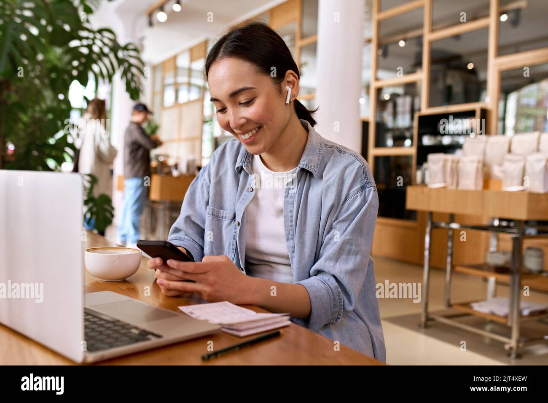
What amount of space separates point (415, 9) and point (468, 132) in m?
1.70

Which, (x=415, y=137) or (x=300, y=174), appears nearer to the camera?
(x=300, y=174)

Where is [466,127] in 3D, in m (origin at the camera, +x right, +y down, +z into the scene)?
(2.00, -0.77, 5.22)

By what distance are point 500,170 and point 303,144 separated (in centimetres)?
337

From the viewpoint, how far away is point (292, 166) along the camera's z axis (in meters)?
1.32

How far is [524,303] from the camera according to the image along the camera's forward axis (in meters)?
3.26

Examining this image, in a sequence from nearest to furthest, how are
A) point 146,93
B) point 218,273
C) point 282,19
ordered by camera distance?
point 218,273 < point 282,19 < point 146,93

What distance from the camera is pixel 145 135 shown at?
220 inches

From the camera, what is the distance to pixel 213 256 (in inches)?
38.8

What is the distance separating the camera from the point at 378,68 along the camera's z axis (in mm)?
6391

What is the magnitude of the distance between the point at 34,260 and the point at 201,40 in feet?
32.1

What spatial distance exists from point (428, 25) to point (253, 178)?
5.11m

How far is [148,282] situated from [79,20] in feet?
6.04

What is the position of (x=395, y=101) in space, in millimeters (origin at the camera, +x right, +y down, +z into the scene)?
(1497, -1227, 6184)

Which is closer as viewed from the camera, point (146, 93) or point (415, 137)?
point (415, 137)

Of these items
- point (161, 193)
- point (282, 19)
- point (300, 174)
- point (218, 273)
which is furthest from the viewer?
point (282, 19)

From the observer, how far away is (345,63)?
2762 mm

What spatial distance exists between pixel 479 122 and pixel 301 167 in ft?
14.2

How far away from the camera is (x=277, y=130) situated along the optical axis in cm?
124

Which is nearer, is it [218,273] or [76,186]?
[76,186]

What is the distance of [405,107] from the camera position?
603cm

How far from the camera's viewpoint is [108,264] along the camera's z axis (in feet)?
3.59

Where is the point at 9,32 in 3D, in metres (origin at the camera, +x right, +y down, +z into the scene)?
(-1.11, -0.71, 2.11)
